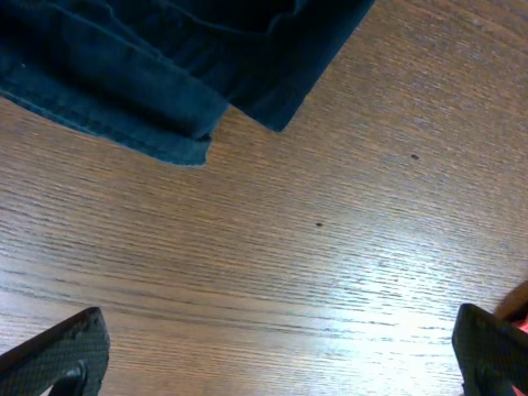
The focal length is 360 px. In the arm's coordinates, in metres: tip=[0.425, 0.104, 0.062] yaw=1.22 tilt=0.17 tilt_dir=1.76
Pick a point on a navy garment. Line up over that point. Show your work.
Navy garment: at (132, 69)
Going straight down, the gripper lands at: (259, 217)
Offset right in the image ≈ -0.038 m
Offset up in the image ≈ 0.063 m
Image right, in the arm's axes = (cos(yaw), sin(yaw)) = (cos(1.22), sin(1.22)) = (0.344, 0.939)
Image up, in the arm's axes = (-sin(yaw), cos(yaw)) = (-0.939, 0.344)
Move = offset right × image right + offset up × image up = -0.038 × (0.344, 0.939) + 0.063 × (-0.939, 0.344) = (-0.072, -0.014) m
Target = tip + move = (0.425, 0.104) + (-0.072, -0.014) = (0.353, 0.090) m
Distance to move = √((-0.072)² + (-0.014)²) = 0.073 m
Lined up before the move (within 0.02 m)? 0.073 ≥ 0.02, so no
